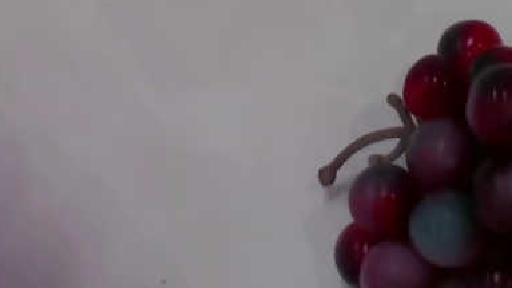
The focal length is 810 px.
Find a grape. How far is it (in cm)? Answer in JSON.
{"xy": [395, 280], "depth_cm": 18.5}
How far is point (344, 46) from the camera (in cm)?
25.9
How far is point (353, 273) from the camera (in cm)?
19.7
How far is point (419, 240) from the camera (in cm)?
18.1
